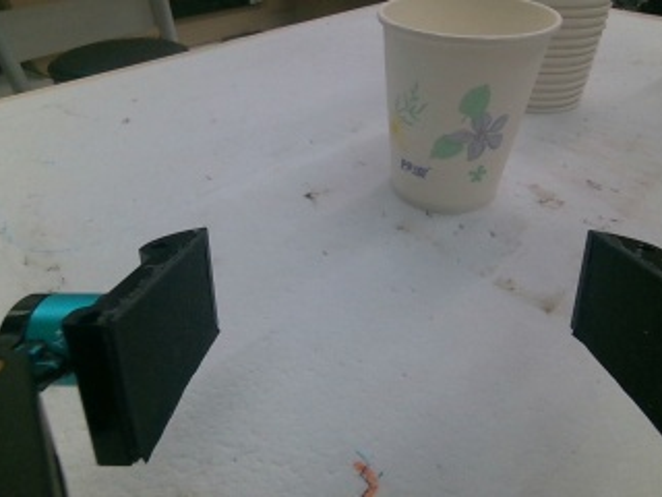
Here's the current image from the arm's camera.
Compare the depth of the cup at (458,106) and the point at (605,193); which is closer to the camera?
The cup at (458,106)
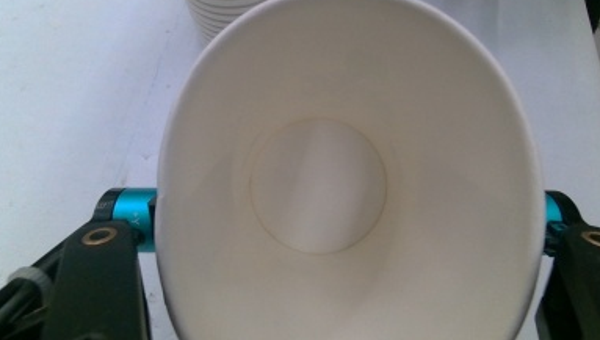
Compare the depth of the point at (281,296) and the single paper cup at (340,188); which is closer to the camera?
The point at (281,296)
